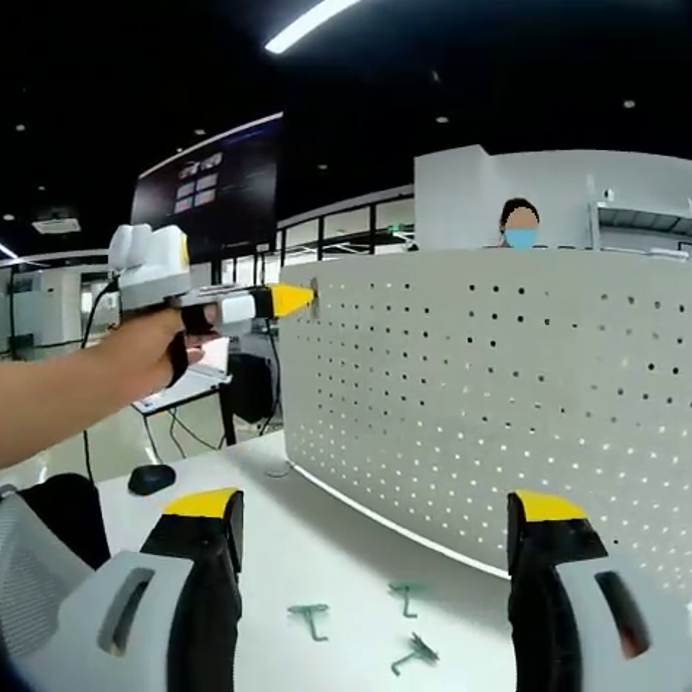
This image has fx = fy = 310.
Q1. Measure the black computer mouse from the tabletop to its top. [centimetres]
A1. about 3.2 cm

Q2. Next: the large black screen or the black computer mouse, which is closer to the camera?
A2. the black computer mouse

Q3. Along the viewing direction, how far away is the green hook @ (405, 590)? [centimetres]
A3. about 27.5 cm

